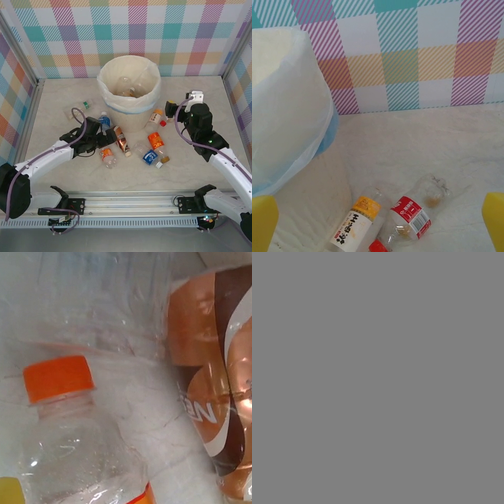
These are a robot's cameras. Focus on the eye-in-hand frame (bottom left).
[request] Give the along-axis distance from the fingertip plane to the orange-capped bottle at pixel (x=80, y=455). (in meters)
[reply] about 0.036 m
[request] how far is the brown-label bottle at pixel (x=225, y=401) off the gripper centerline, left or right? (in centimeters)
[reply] right by 2.7 cm
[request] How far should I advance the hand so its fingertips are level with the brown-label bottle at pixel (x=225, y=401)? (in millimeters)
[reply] about 65 mm
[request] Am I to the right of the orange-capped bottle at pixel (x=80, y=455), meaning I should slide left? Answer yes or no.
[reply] yes
